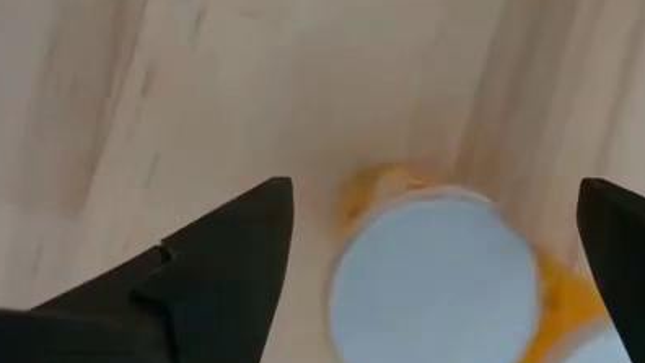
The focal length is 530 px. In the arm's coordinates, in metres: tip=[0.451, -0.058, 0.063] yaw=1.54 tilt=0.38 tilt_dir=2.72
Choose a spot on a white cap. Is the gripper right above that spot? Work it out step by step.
White cap: at (434, 285)
Going straight down, the gripper lands at: (445, 196)
Offset right in the picture ≈ -0.002 m
Offset up in the picture ≈ -0.018 m
Picture right, in the arm's axes = (cos(yaw), sin(yaw)) = (cos(1.54), sin(1.54)) = (0.031, 1.000)
Picture up, in the arm's axes = (-sin(yaw), cos(yaw)) = (-1.000, 0.031)
Move = offset right × picture right + offset up × picture up = -0.002 × (0.031, 1.000) + (-0.018) × (-1.000, 0.031) = (0.018, -0.003) m
Goal = tip + move = (0.451, -0.058) + (0.018, -0.003) = (0.469, -0.061) m
Length of the move = √(0.018² + (-0.003)²) = 0.018 m
Lined up (within 0.02 m)? 0.018 < 0.02, so yes
